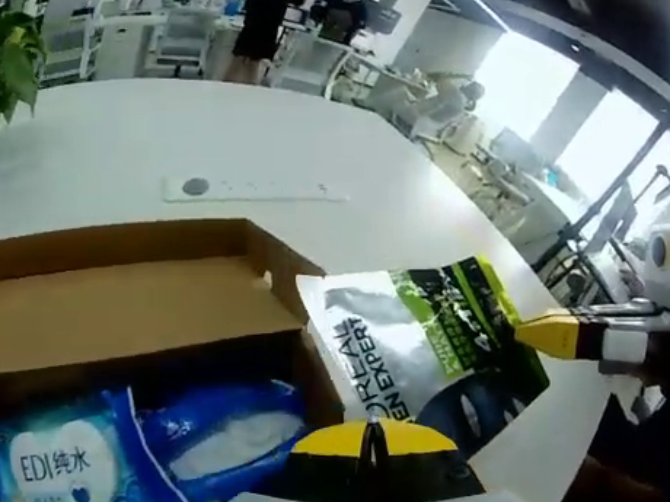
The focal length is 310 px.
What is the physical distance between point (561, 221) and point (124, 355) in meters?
2.246

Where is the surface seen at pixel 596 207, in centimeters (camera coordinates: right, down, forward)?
(79.0, -16.4, 68.9)

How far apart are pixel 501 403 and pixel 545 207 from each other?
7.093ft

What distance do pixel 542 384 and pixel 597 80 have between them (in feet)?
17.923

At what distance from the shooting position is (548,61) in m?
3.467

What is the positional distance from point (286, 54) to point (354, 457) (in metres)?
2.332

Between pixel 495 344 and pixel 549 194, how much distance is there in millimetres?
2291

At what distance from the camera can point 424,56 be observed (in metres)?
5.184

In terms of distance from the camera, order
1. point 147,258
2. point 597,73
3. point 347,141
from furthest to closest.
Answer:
point 597,73 → point 347,141 → point 147,258

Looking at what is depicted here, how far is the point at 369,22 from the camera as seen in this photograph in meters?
2.865

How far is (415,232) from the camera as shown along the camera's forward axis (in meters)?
0.532

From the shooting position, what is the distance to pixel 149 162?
0.406 m

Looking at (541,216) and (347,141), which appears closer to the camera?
(347,141)

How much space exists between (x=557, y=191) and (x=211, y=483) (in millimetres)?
3115

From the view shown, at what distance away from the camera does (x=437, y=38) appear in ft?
16.071

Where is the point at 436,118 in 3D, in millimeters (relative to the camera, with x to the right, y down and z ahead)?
(939, -1321, 2699)

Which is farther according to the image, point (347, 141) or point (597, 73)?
point (597, 73)

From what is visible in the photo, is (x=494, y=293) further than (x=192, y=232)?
No

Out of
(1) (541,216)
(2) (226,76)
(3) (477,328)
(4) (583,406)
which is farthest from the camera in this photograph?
(2) (226,76)

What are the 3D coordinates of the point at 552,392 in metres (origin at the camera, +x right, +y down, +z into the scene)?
(0.341, 0.219, 0.358)

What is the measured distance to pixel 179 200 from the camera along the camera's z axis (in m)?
0.373

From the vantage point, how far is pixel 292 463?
67 mm

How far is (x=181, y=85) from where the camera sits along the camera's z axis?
692mm
